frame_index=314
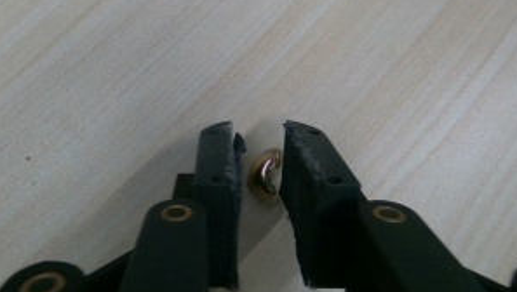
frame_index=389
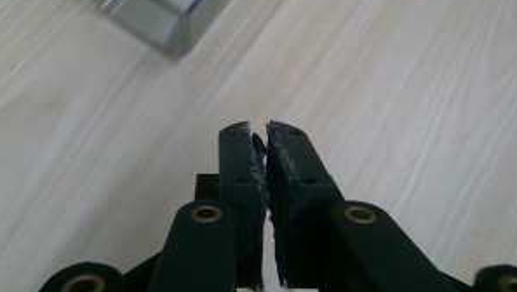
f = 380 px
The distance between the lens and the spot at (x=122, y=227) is 160 mm.
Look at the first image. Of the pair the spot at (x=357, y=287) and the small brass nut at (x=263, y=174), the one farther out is the small brass nut at (x=263, y=174).
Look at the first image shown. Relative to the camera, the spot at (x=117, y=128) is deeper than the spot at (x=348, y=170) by 34 mm.
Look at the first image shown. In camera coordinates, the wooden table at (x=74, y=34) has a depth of 114 mm.
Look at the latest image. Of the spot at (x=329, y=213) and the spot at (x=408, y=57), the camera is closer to the spot at (x=329, y=213).
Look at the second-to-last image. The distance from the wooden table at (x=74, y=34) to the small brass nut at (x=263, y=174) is 75 mm.
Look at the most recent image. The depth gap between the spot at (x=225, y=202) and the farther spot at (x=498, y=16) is 139 mm.
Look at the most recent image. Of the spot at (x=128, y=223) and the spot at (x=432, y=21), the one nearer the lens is the spot at (x=128, y=223).
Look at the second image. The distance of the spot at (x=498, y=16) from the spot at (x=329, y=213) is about 203 mm.
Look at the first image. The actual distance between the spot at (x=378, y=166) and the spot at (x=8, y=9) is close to 128 mm.
